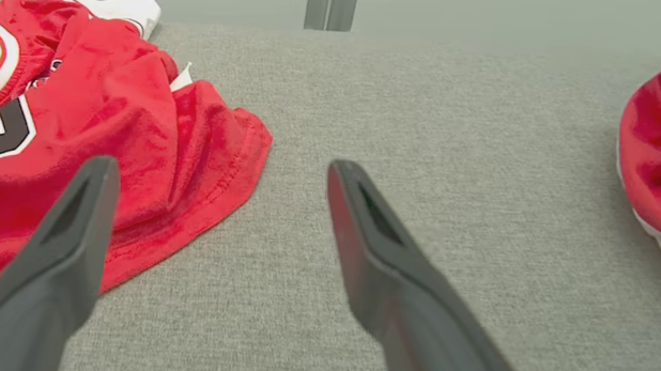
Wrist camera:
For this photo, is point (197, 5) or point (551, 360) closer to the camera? Point (551, 360)
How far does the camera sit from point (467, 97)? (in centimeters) 38.8 cm
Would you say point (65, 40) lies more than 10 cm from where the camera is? Yes
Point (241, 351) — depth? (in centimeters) 20.4 cm
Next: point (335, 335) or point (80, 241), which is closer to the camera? Point (80, 241)
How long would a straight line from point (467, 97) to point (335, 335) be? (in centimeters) 22.8 cm
